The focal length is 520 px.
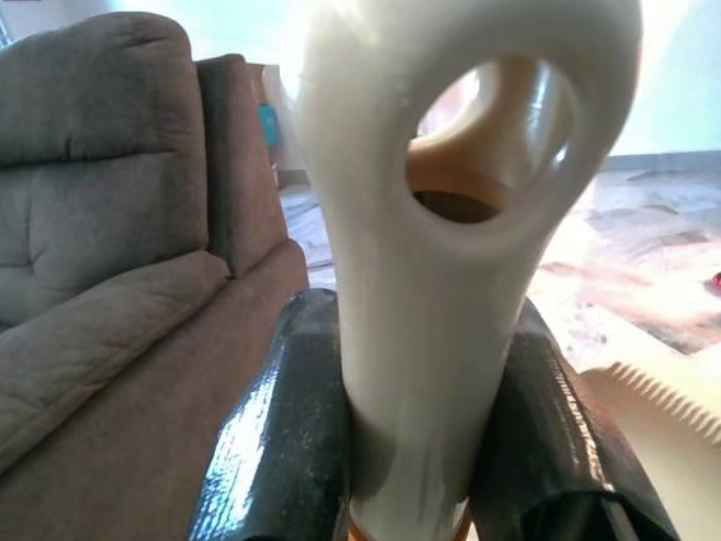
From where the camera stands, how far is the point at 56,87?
0.848 meters

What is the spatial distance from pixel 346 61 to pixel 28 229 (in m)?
1.069

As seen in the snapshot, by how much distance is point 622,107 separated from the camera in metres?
0.088

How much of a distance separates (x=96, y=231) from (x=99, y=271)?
6.9 centimetres

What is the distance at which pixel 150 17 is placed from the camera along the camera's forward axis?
85.2cm

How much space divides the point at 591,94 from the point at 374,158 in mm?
36

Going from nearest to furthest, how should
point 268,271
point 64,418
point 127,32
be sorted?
point 64,418 → point 127,32 → point 268,271

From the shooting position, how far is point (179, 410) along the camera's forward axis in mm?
838

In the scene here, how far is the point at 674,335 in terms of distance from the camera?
131.7 cm

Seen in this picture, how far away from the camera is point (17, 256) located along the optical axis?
984mm

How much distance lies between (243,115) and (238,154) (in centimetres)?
7.4

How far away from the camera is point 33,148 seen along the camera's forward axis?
2.999 feet

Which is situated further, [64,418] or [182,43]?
[182,43]

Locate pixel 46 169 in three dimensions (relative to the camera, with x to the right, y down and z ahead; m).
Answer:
(-0.555, -0.178, 0.926)

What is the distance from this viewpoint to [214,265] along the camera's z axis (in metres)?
0.906

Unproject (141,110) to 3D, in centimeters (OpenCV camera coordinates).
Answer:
(-34.9, -25.6, 83.5)

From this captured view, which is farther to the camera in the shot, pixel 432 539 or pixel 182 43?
pixel 182 43

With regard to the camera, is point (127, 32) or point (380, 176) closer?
point (380, 176)

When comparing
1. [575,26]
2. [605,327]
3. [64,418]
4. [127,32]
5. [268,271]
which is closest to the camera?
[575,26]

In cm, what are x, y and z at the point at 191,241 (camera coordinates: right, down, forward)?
(-29.0, -5.0, 89.6)

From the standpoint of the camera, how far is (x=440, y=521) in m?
0.080

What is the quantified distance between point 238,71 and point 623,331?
113.8 cm

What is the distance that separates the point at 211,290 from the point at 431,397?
2.850ft
